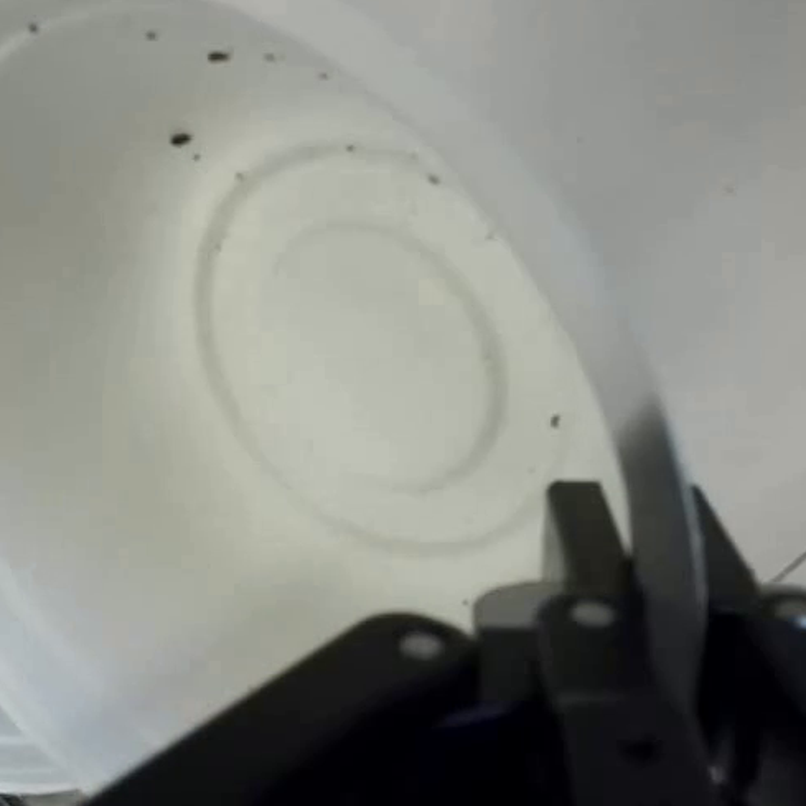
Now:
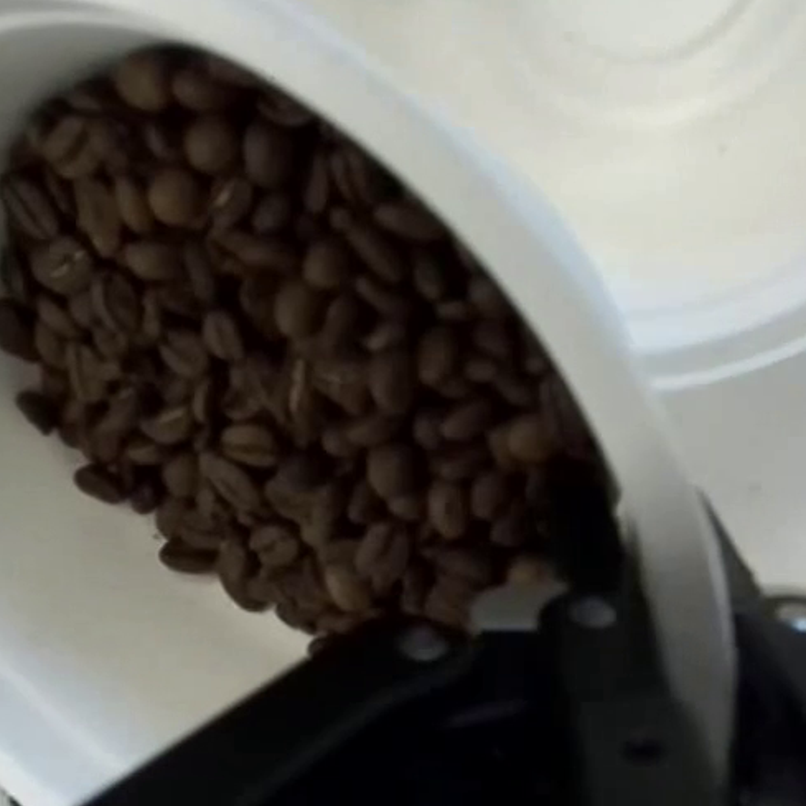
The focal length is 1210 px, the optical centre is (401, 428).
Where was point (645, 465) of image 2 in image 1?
moved
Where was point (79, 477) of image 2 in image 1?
out of view
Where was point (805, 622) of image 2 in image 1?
on the gripper
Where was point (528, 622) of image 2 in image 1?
on the gripper
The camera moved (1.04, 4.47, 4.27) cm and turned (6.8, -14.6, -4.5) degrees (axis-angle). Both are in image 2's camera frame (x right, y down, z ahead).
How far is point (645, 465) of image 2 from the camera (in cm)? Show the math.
In image 1: it moved, so can't triangulate
Depth ≈ 12.7 cm
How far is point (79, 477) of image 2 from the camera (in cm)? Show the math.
In image 1: out of view, so can't triangulate
Depth ≈ 20.4 cm
